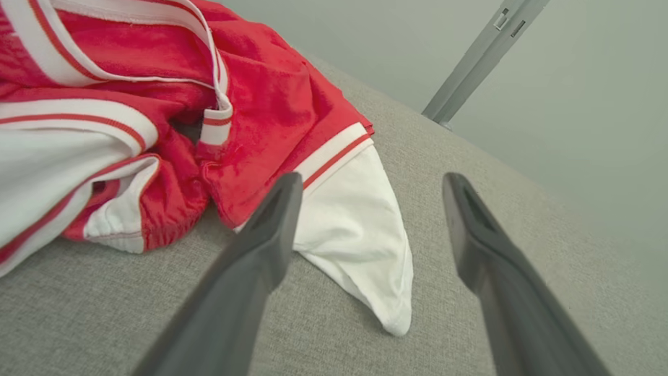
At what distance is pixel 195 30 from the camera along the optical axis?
20.5 centimetres

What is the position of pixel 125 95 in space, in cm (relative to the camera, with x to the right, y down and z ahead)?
(-9.6, -4.3, 16.6)

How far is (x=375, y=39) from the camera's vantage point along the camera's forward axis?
0.68 m

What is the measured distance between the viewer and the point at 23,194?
0.468 feet

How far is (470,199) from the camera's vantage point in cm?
9.0

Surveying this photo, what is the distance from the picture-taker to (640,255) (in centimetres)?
46.9

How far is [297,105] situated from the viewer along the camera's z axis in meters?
0.21

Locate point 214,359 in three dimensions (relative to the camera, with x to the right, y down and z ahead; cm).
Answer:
(-2.0, 2.9, 6.4)

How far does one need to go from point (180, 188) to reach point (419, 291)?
16.3cm

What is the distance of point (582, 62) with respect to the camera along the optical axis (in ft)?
2.12

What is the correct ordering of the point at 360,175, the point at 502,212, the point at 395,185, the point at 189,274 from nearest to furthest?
the point at 189,274 → the point at 360,175 → the point at 395,185 → the point at 502,212

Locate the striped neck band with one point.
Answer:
(21, 16)

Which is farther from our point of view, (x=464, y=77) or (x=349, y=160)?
(x=464, y=77)

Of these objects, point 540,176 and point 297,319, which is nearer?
point 297,319

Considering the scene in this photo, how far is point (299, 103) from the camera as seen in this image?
21.4 centimetres

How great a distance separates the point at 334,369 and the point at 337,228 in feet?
0.25

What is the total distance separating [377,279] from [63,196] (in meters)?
0.16

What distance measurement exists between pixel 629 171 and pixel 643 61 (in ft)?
0.90
